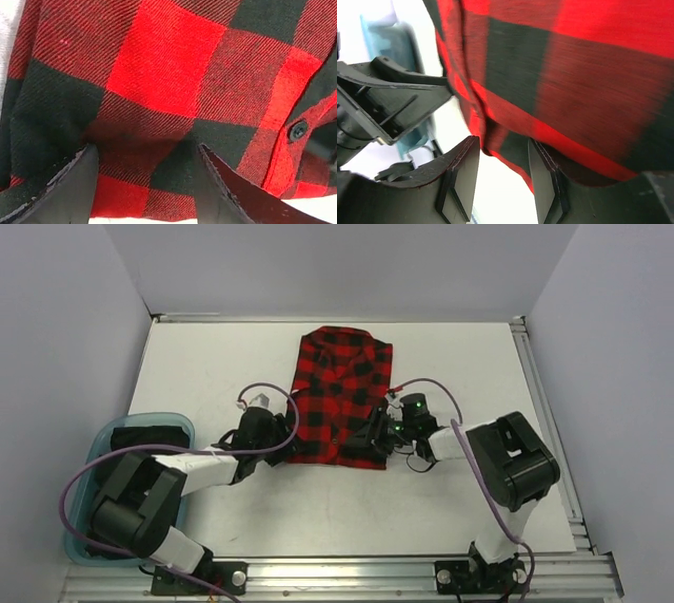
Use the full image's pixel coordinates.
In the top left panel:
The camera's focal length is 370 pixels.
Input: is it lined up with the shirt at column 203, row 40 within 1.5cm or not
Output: no
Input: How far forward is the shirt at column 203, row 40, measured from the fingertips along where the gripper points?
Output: 3.8cm
